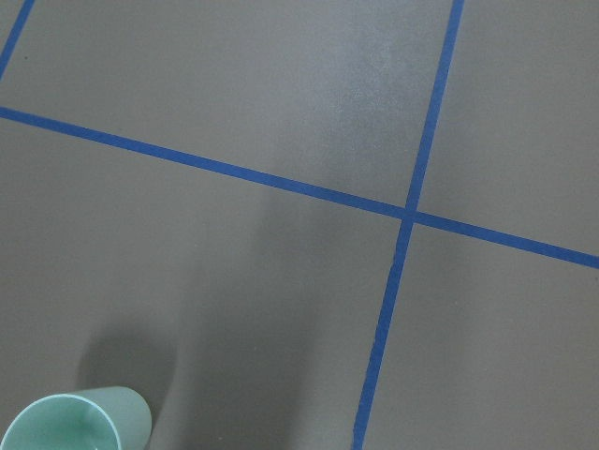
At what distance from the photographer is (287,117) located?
390 mm

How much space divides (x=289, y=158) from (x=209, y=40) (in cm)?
13.9

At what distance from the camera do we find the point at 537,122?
0.38m

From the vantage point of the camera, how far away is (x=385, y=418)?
0.34 m

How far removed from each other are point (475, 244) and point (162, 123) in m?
0.29

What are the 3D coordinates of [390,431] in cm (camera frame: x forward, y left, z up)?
(34.1, -7.2, -16.5)

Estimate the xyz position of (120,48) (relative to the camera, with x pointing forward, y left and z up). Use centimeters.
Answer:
(40.6, 16.9, 16.5)

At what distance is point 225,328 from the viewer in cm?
35.8

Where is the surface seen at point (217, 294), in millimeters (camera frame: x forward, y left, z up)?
(363, 69, -60)

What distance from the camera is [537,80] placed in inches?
15.34

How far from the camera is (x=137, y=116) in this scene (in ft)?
1.29

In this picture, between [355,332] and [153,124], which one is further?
[153,124]

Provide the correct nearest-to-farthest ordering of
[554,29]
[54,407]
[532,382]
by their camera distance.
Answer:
[54,407] → [532,382] → [554,29]

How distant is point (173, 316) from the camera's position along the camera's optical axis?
36.1cm

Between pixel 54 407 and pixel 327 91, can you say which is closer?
pixel 54 407

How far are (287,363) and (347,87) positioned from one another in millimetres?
247

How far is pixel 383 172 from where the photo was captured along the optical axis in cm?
37.8

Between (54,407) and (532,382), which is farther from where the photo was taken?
(532,382)

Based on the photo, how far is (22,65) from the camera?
0.41 metres

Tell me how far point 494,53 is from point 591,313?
24.1cm

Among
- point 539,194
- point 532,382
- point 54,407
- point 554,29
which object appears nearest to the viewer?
point 54,407

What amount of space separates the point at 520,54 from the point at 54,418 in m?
0.49

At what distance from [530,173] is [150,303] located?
1.129 feet
